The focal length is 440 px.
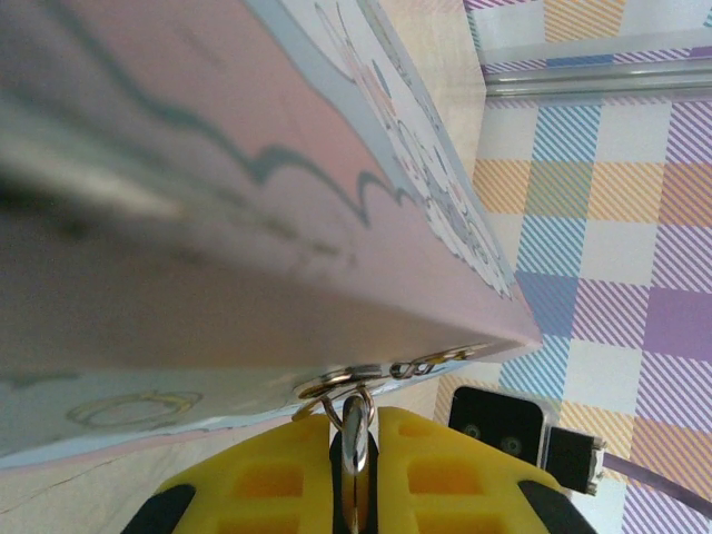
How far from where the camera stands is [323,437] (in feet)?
0.251

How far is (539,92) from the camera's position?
2.214 ft

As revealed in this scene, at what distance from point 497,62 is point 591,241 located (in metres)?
0.307

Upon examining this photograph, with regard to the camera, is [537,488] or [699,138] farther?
[699,138]

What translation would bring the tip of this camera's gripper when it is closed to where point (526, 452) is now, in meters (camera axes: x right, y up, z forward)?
(0.074, -0.043, 0.091)

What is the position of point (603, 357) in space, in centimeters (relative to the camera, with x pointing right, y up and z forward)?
(35.2, -12.4, 60.1)

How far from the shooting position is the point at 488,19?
0.576 m

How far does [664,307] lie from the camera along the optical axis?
58.1 cm

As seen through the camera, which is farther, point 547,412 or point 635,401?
point 635,401

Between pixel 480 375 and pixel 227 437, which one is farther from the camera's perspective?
pixel 480 375

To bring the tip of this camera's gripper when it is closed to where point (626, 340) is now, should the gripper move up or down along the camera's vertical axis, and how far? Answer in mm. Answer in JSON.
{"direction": "down", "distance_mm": 64}

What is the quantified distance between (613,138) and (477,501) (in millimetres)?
727

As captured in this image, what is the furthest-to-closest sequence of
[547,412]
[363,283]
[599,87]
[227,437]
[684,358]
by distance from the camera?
[599,87] > [684,358] > [227,437] > [547,412] > [363,283]

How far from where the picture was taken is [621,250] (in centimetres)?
61.3

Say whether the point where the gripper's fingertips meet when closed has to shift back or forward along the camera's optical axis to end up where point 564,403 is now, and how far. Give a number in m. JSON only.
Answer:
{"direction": "forward", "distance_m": 0.519}

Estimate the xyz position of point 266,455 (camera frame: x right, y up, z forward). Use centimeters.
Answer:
(-1.4, -3.1, 7.1)

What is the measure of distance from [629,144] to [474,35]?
0.903ft

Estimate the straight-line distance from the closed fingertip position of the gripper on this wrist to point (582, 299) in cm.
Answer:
62.7

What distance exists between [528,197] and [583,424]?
1.110 ft

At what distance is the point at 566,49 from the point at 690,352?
1.454 feet

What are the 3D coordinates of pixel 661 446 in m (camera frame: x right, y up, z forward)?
(0.403, -0.230, 0.559)

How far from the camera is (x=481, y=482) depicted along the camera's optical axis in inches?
2.50

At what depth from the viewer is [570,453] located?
0.179 meters

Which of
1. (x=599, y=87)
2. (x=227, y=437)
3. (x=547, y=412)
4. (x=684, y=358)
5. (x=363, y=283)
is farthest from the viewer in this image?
(x=599, y=87)

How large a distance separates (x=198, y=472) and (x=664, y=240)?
70.1 cm

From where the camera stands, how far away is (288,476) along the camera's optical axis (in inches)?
2.73

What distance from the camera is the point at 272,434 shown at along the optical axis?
0.077 metres
